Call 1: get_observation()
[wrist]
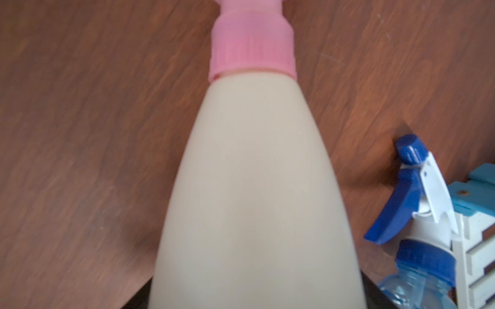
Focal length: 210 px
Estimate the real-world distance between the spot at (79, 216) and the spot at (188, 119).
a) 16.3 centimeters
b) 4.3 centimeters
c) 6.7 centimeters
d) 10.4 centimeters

c

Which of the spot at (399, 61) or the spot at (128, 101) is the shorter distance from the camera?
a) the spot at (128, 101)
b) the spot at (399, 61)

a

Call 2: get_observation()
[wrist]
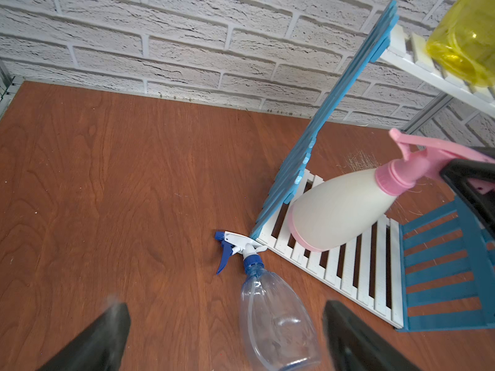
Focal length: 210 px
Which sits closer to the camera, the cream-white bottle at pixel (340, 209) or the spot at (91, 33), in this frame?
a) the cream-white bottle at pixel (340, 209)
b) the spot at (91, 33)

a

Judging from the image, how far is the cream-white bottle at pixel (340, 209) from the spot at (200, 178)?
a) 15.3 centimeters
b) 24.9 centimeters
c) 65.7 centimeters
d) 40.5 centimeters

b

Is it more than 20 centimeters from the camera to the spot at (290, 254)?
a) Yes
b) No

a

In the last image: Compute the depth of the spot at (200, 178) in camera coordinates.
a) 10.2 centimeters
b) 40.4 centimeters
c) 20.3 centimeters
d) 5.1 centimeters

b

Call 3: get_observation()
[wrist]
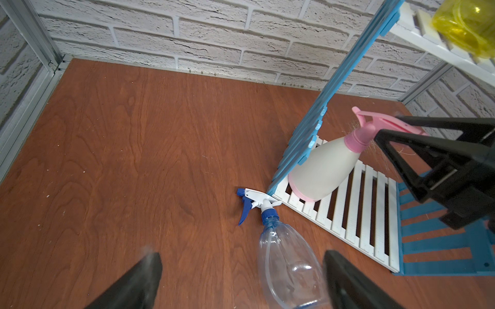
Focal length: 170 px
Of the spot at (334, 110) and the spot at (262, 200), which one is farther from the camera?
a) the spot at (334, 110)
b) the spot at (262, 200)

a

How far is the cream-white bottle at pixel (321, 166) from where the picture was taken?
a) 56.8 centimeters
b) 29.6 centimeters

b

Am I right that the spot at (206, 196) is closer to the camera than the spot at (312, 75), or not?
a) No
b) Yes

b

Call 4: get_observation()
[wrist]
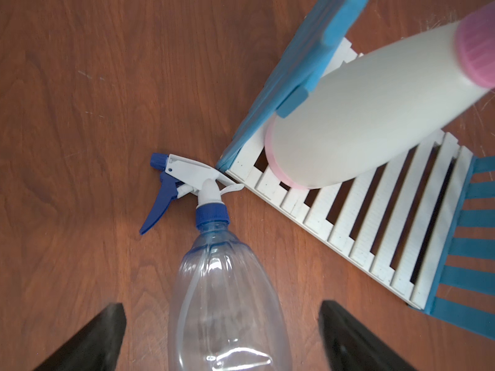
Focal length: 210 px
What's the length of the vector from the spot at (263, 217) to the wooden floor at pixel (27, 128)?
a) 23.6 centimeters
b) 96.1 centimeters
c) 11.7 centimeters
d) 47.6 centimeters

a

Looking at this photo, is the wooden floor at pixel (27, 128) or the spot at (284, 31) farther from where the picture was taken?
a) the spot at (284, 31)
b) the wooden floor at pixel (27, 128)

a

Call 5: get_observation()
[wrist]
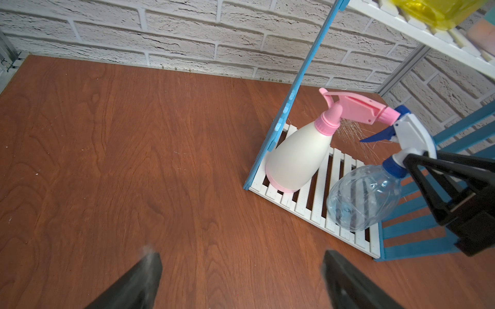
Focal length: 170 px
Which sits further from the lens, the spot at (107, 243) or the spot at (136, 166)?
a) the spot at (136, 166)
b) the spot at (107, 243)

a

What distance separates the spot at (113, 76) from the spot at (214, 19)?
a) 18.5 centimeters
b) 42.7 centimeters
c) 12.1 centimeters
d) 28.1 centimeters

d

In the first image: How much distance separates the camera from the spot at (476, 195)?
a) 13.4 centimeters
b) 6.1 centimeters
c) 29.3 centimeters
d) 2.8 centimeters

a

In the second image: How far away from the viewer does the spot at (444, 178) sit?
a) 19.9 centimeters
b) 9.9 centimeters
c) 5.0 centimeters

a

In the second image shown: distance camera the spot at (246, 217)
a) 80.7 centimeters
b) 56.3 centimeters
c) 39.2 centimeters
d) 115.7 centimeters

c

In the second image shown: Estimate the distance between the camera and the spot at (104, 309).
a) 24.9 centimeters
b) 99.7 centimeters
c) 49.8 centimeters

a

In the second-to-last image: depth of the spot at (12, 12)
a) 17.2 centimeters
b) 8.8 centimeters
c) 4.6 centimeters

a

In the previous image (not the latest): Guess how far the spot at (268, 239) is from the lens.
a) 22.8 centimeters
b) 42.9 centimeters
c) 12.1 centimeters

a

